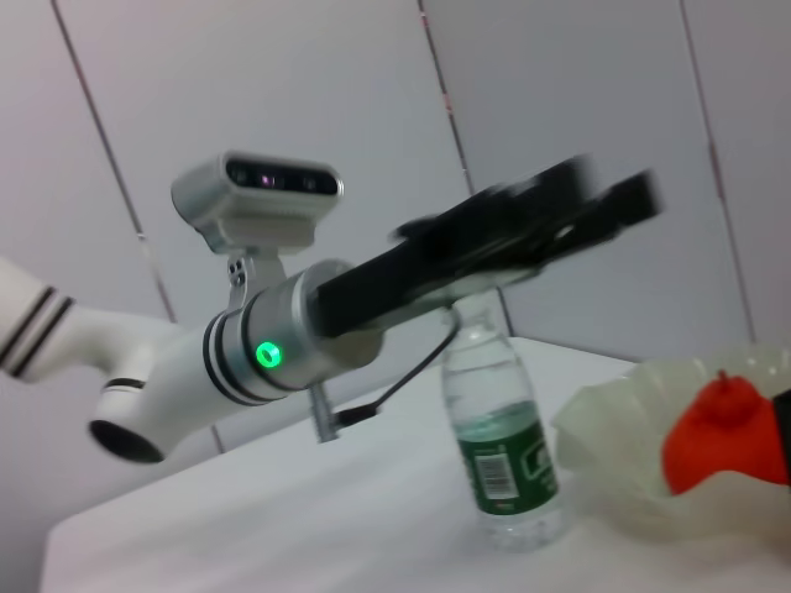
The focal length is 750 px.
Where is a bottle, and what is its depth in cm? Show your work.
Location: (497, 433)
Endpoints: (464, 320), (536, 548)
Size in the image = √((536 − 464)² + (548 − 320)²) = 239 px
True size ≈ 16.1 cm
Depth = focal length × true size ÷ size in the image = 750 × 16.1 ÷ 239 = 50.5 cm
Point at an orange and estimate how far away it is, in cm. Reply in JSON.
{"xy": [723, 433], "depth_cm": 47.7}
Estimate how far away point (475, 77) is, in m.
0.872
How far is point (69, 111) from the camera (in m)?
0.793
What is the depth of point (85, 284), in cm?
81.7
